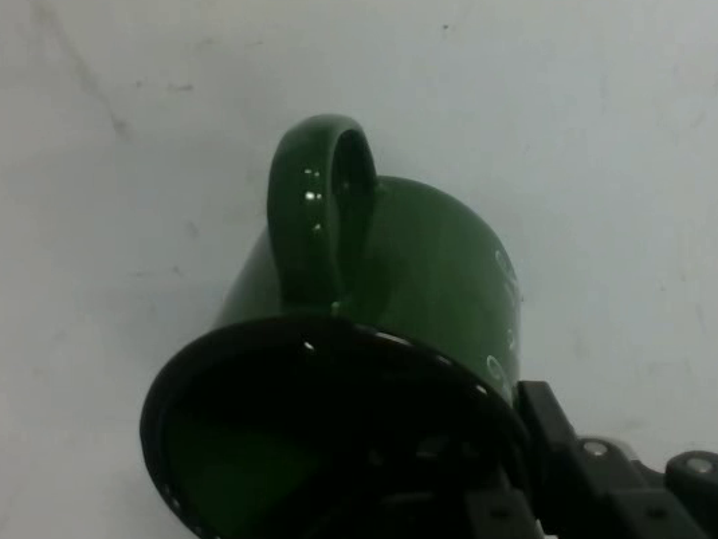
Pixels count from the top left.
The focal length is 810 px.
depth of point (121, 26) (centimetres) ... 25
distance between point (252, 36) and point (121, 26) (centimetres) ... 4
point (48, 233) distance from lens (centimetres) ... 26
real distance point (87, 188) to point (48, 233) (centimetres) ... 2
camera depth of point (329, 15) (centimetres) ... 24
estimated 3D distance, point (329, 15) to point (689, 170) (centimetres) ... 12
